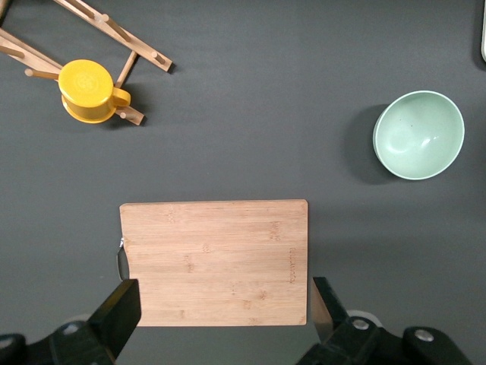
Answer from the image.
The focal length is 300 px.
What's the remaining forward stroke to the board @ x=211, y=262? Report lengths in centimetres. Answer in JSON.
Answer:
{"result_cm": 36.2}
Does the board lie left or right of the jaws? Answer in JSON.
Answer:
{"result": "left"}
